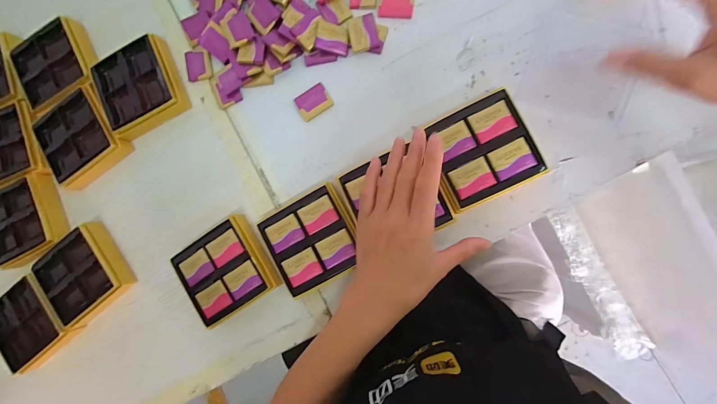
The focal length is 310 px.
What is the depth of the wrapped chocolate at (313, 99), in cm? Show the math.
Edge pixels: (298, 111), (328, 92)
True size: about 4.1 cm
Size in the image = sqrt((328 - 298)^2 + (111 - 92)^2) = 36 px
Distance = focal length * true size / size in the image = 310 * 4.1 / 36 = 35.3 cm
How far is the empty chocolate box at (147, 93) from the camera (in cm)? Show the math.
Edge pixels: (122, 47), (156, 127)
True size: about 10.9 cm
Size in the image = sqrt((156 - 122)^2 + (127 - 47)^2) = 87 px
Distance = focal length * true size / size in the image = 310 * 10.9 / 87 = 38.8 cm
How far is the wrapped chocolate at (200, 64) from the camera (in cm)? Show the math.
Edge pixels: (195, 50), (200, 80)
True size: about 3.9 cm
Size in the image = sqrt((200 - 195)^2 + (80 - 50)^2) = 30 px
Distance = focal length * true size / size in the image = 310 * 3.9 / 30 = 40.3 cm
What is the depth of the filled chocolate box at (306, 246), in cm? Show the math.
Edge pixels: (274, 264), (354, 220)
True size: about 10.3 cm
Size in the image = sqrt((354 - 274)^2 + (264 - 220)^2) = 91 px
Distance = focal length * true size / size in the image = 310 * 10.3 / 91 = 35.1 cm
